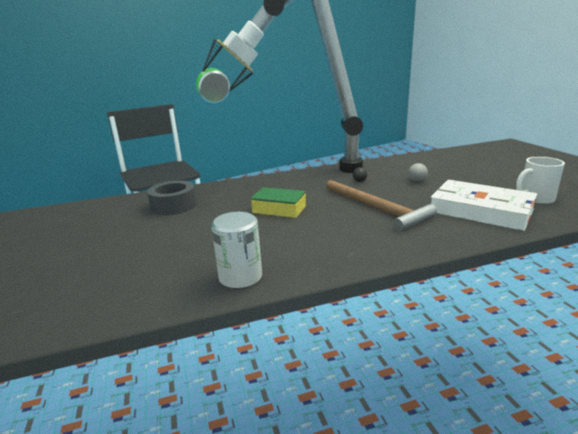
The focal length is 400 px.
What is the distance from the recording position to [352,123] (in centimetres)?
111.2

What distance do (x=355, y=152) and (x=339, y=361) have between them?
36.48 inches

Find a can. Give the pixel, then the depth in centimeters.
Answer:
[212,85], 105.5 centimeters

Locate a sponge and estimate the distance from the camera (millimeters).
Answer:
(278, 202), 899 millimeters

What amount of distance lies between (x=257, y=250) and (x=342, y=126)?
2.035 feet

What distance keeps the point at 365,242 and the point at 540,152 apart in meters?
0.85

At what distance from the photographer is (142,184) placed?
94.95 inches

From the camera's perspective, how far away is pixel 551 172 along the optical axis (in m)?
0.88

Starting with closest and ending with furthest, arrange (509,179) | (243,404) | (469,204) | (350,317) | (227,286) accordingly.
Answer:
(227,286) < (469,204) < (509,179) < (243,404) < (350,317)

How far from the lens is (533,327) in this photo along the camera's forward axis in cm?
178.0

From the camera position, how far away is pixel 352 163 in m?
1.15

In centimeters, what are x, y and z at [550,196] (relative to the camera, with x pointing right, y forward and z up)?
(59.2, 90.4, 4.7)

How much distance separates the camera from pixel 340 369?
1612mm

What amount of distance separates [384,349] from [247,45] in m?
1.31

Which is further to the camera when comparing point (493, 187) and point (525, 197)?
point (493, 187)

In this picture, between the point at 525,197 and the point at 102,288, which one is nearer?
the point at 102,288

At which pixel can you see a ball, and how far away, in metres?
[417,172], 1.045 metres

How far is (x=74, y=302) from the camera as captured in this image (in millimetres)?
645

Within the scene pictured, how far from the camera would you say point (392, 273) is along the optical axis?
26.70 inches

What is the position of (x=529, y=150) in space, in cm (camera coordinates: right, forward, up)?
(77.9, 129.0, 21.4)
